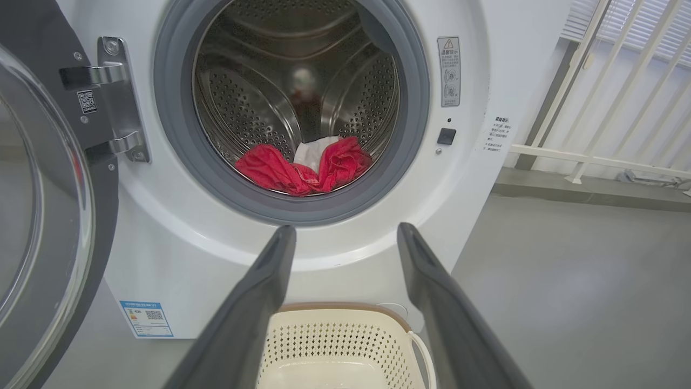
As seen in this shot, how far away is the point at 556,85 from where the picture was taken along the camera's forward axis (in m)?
1.151

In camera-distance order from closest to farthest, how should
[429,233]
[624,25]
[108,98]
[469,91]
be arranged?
[108,98]
[469,91]
[429,233]
[624,25]

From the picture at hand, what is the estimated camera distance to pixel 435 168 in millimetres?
373

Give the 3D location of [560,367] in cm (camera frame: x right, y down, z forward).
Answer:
(47.3, 39.6, 54.4)

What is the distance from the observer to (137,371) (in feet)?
1.425

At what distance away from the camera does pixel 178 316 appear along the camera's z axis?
0.440m

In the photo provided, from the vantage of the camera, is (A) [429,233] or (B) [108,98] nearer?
(B) [108,98]

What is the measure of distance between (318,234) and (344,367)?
0.279m

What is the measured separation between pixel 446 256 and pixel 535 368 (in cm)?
37.1

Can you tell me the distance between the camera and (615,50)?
106.2cm

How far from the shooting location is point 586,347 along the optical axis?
0.591 metres

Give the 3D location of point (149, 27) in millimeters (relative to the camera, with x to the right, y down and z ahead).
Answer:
(-197, -161, 253)

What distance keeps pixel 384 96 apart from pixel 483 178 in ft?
1.164

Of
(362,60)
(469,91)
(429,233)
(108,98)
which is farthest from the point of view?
(362,60)

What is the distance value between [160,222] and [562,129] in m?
1.669

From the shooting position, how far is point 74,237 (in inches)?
6.95

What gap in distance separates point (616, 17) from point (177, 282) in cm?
174.9

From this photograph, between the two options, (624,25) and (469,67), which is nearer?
(469,67)

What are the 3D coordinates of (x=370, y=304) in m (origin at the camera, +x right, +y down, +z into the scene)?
(0.046, 0.215, 0.478)

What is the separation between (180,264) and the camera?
38.2 cm

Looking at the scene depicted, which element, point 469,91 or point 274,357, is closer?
point 469,91

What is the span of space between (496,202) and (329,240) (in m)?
1.049

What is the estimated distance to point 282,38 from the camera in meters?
0.530
